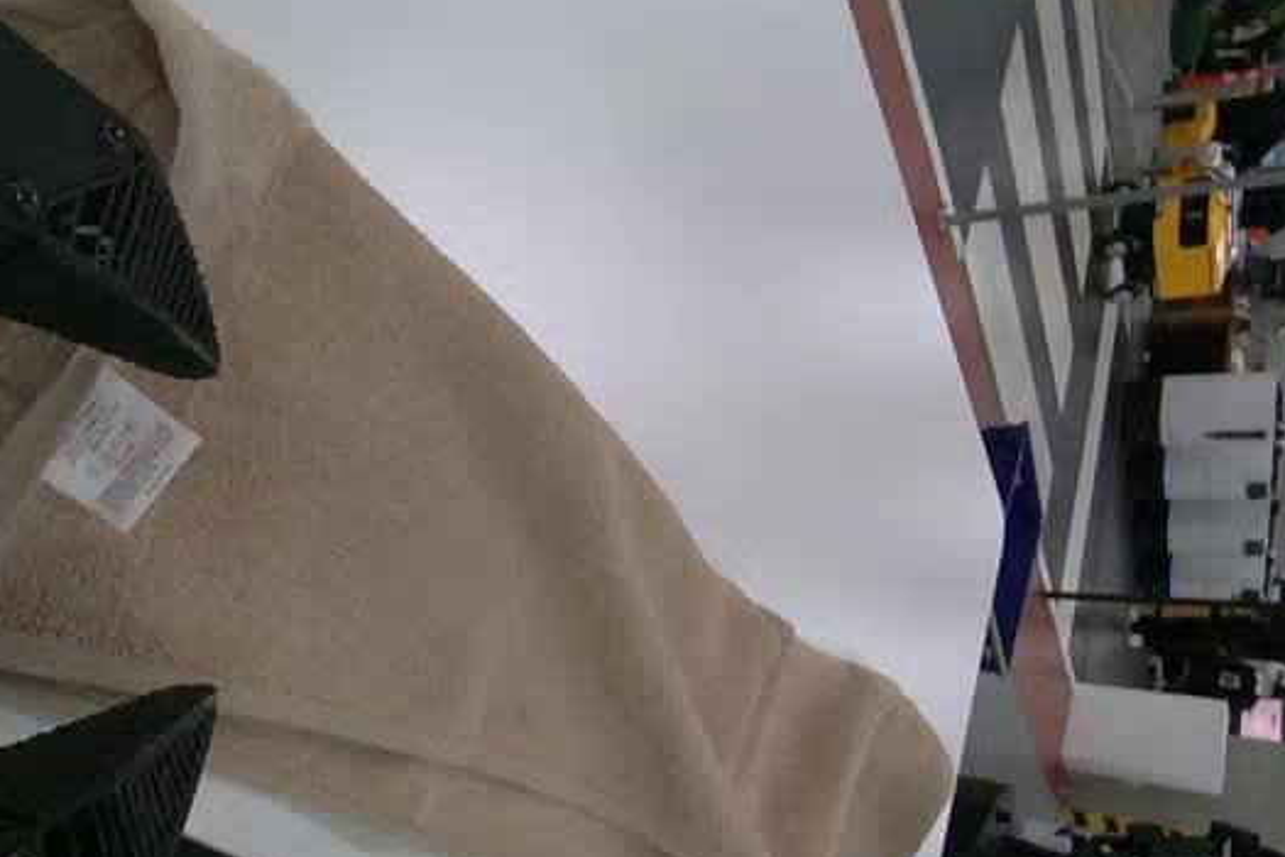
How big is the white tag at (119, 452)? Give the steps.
True size ≈ 3.0 cm
Edge pixels: (84, 505), (153, 401)
Apparent size = √((153 − 84)² + (505 − 401)²) = 125 px
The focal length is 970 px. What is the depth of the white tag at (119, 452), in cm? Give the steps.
Depth = focal length × true size ÷ apparent size = 970 × 3.0 ÷ 125 = 23.3 cm
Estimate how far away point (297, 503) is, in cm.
27.8
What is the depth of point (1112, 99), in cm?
638.7
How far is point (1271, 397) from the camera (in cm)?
739.4
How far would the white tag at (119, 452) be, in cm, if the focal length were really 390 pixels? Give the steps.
Depth = focal length × true size ÷ apparent size = 390 × 3.0 ÷ 125 = 9.4 cm
